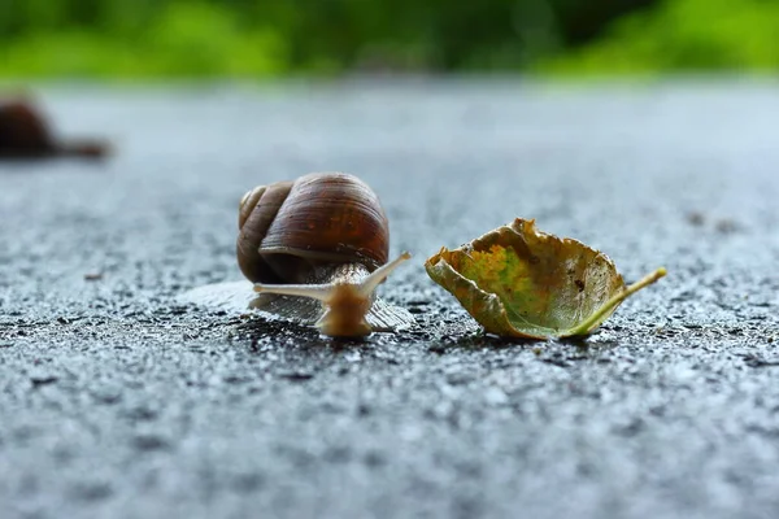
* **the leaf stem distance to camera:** 14 inches
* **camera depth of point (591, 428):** 12 inches
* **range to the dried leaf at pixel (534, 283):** 15 inches
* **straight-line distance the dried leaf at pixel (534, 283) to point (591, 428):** 3 inches
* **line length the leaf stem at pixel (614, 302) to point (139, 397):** 4 inches
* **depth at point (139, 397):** 13 inches
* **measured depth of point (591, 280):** 15 inches
